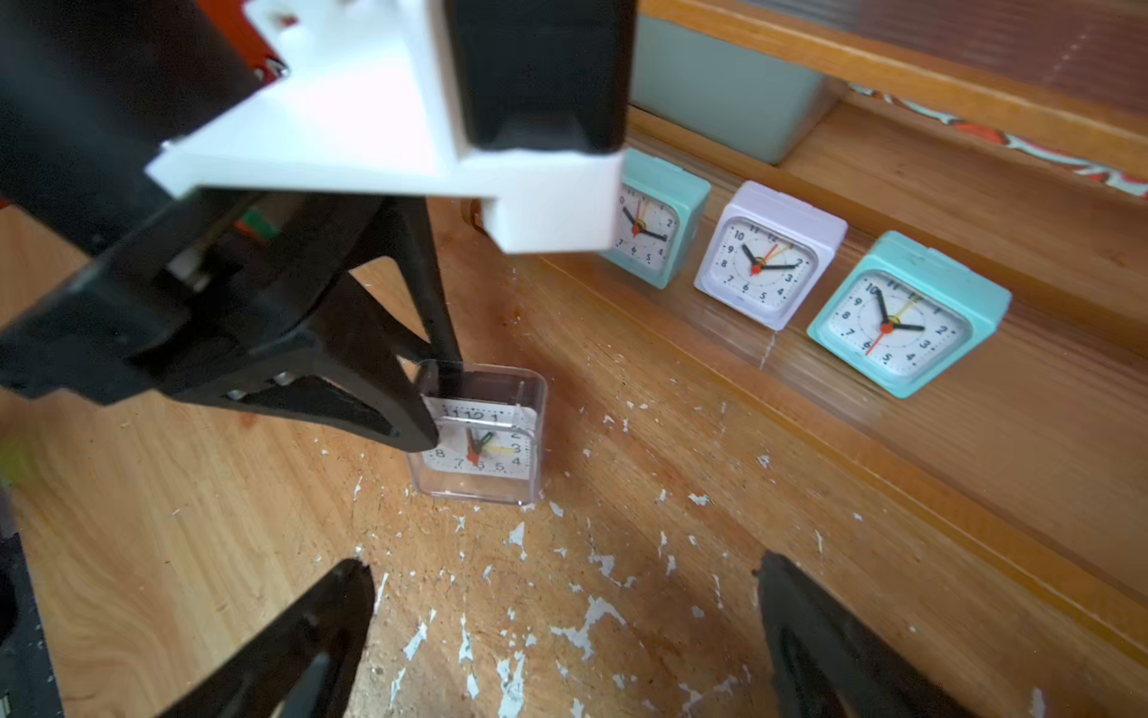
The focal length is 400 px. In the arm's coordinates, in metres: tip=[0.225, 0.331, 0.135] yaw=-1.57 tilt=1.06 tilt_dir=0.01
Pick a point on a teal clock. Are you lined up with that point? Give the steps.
Teal clock: at (910, 312)
Going straight down, the gripper lands at: (568, 613)
Error right in the picture: about 0.174 m
Error up in the picture: about 0.120 m
Picture right, in the arm's axes = (cos(yaw), sin(yaw)) = (cos(-1.57), sin(-1.57)) = (0.001, -1.000)
Picture up, in the arm's axes = (-sin(yaw), cos(yaw)) = (1.000, 0.001)
Move = error right * picture right + error up * picture up = 0.174 * (0.001, -1.000) + 0.120 * (1.000, 0.001) = (0.120, -0.174) m
Target = tip + move = (0.225, 0.331) + (0.120, -0.174) = (0.345, 0.157) m
Distance to move = sqrt(0.120^2 + (-0.174)^2) = 0.211 m
Lined up (within 0.02 m)? 0.211 >= 0.02, so no
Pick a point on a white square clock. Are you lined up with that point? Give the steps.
White square clock: at (775, 243)
Going straight down, the gripper lands at: (568, 613)
Error right in the picture: about 0.113 m
Error up in the picture: about 0.159 m
Picture right, in the arm's axes = (cos(yaw), sin(yaw)) = (cos(-1.57), sin(-1.57)) = (0.001, -1.000)
Picture up, in the arm's axes = (-sin(yaw), cos(yaw)) = (1.000, 0.001)
Move = error right * picture right + error up * picture up = 0.113 * (0.001, -1.000) + 0.159 * (1.000, 0.001) = (0.159, -0.113) m
Target = tip + move = (0.225, 0.331) + (0.159, -0.113) = (0.384, 0.218) m
Distance to move = sqrt(0.159^2 + (-0.113)^2) = 0.195 m
Lined up (within 0.02 m)? 0.195 >= 0.02, so no
